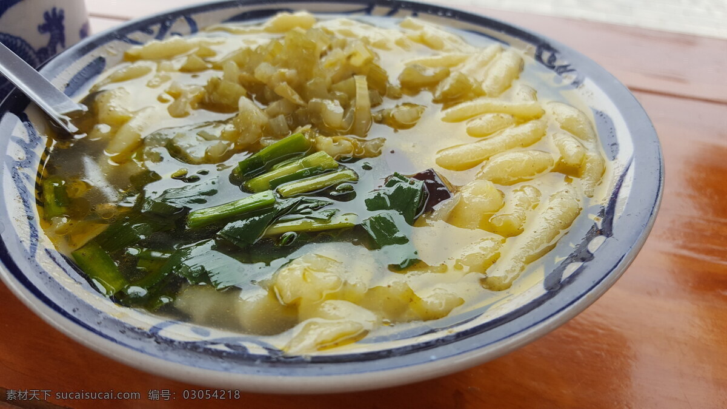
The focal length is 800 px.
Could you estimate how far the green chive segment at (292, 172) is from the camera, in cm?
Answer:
23 cm.
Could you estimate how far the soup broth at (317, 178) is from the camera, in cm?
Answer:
23 cm.
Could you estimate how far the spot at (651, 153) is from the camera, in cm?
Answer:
23 cm.
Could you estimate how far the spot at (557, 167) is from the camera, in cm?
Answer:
24 cm.
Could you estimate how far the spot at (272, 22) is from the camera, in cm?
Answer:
31 cm.
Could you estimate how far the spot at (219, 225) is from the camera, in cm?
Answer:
22 cm.
